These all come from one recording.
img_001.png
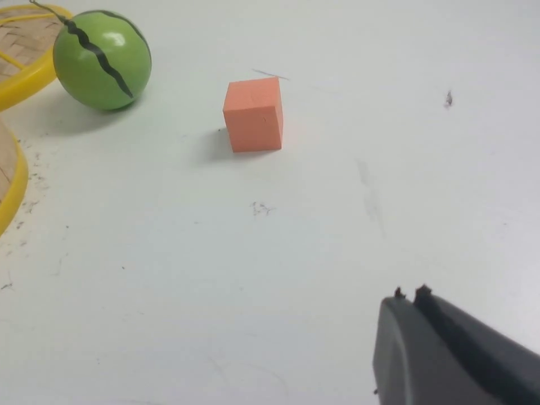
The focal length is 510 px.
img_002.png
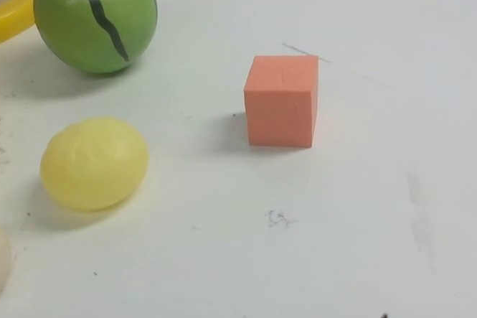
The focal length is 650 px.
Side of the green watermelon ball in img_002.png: left.
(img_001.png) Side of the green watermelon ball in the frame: left.
